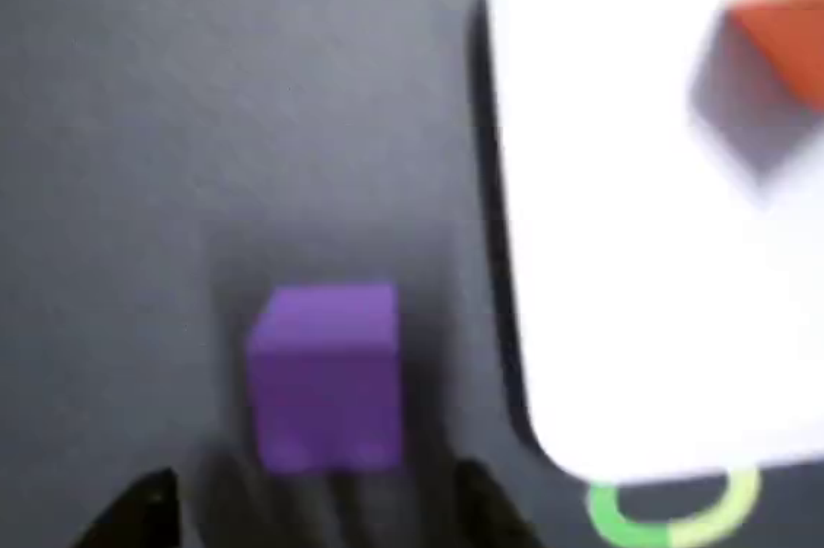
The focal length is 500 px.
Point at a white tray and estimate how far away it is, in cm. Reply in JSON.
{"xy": [681, 201], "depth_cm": 10.3}
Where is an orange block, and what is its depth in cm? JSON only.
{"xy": [798, 10], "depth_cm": 7.7}
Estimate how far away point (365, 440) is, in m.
0.081
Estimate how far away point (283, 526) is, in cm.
13.2
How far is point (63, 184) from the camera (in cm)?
10.1
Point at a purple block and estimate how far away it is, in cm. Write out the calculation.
Pixel: (323, 350)
Edges: (250, 381), (399, 376)
Span in pixels = sqrt((399 - 250)^2 + (381 - 376)^2) = 149 px
True span: about 2.3 cm
Depth = focal length * true span / span in pixels = 500 * 2.3 / 149 = 7.7 cm
